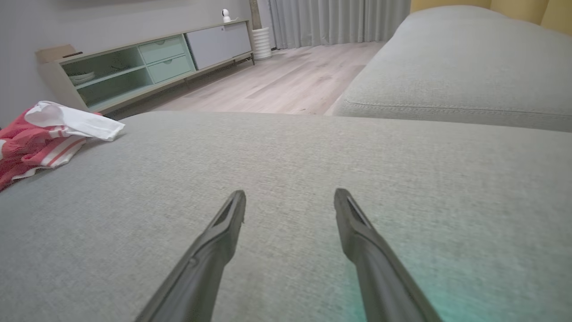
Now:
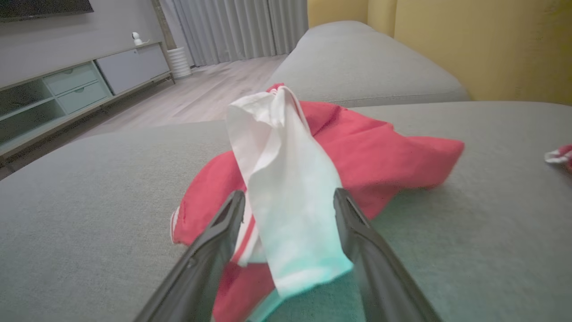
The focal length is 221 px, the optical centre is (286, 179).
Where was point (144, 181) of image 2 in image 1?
[168, 223]
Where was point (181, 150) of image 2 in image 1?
[242, 166]
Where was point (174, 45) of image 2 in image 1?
[260, 25]
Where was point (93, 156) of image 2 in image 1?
[133, 143]
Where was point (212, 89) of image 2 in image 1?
[290, 73]
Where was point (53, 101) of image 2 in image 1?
[144, 69]
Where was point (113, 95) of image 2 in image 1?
[196, 70]
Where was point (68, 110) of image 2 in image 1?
[155, 79]
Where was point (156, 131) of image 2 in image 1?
[218, 120]
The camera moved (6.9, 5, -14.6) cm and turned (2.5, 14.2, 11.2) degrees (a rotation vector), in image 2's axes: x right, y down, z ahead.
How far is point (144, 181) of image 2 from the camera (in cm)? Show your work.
In image 1: (168, 223)
Lens distortion: small
Without the rotation = (168, 223) rotated by (-2.5, -14.2, -11.2) degrees = (98, 275)
Disparity in y = 275 - 181 = 94 px
Pixels from centre = 275 - 179 = 96 px
Depth = (focal length * move down - pixels from centre * move ahead) / disparity = (221 * 5 - 96 * (-14.6)) / 94 = (1105 - (-1401.6)) / 94 = 2506.6 / 94 = 26.7 cm
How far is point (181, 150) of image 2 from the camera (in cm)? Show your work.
In image 1: (242, 166)
Lens distortion: small
Without the rotation = (242, 166) rotated by (-2.5, -14.2, -11.2) degrees = (180, 190)
Disparity in y = 190 - 150 = 40 px
Pixels from centre = 190 - 179 = 11 px
Depth = (focal length * move down - pixels from centre * move ahead) / disparity = (221 * 5 - 11 * (-14.6)) / 40 = (1105 - (-160.6)) / 40 = 1265.6 / 40 = 31.6 cm
